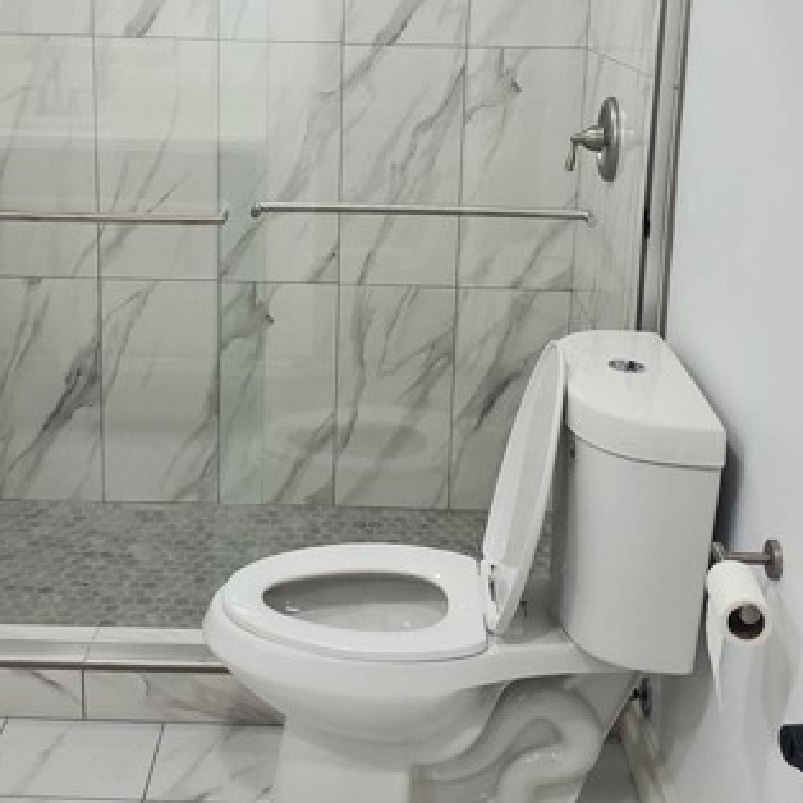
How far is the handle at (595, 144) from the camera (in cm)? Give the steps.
Opposite edges: (617, 98), (602, 181)
Physical size ≈ 18.4 cm
Apparent size = √((617 − 602)² + (181 − 98)²) = 84 px
Focal length ≈ 1230 px
Depth = focal length × physical size ÷ apparent size = 1230 × 18.4 ÷ 84 = 269.4 cm
